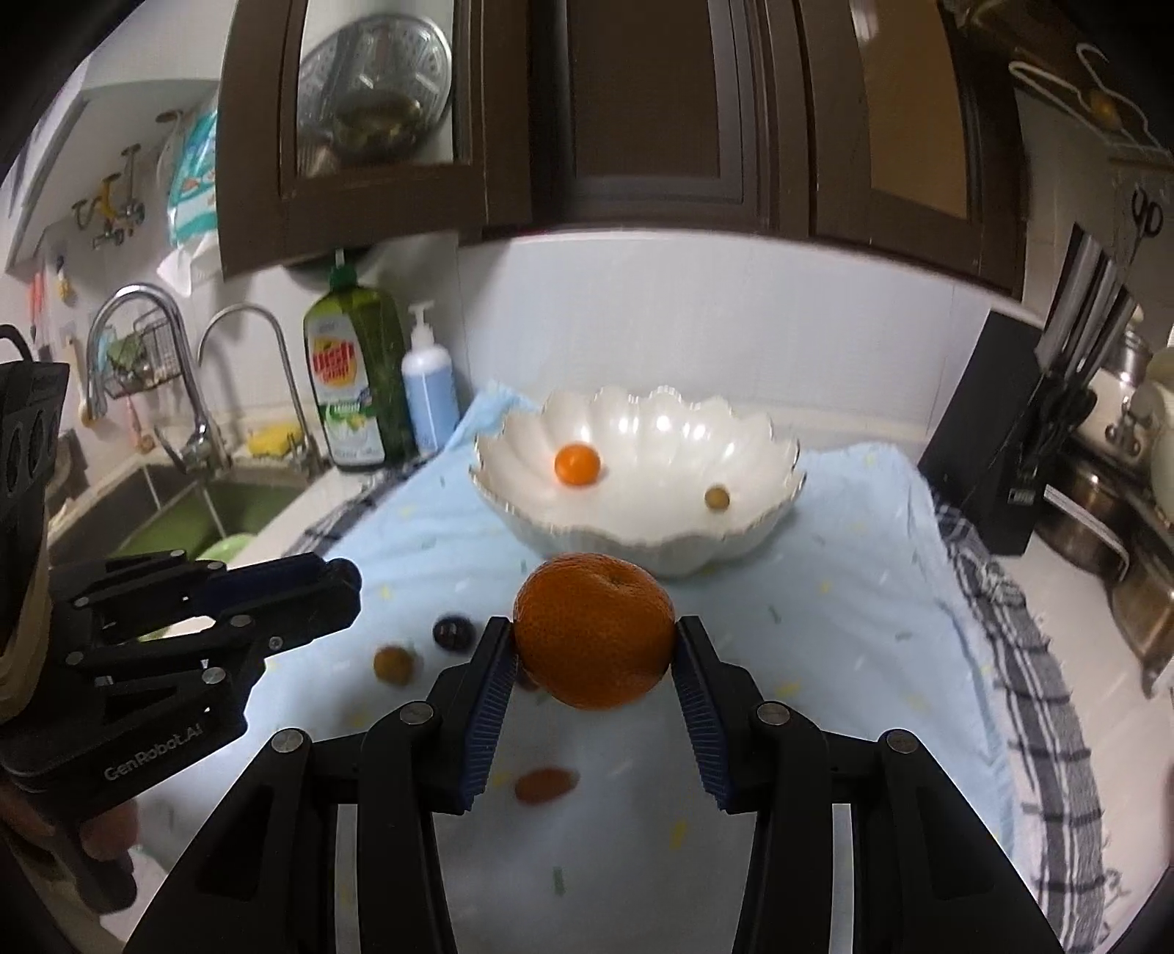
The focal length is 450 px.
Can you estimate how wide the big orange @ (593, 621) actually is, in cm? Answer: 4.1
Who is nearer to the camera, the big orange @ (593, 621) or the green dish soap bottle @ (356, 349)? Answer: big orange
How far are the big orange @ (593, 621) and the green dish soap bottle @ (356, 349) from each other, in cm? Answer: 45.0
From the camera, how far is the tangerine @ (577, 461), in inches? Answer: 16.8
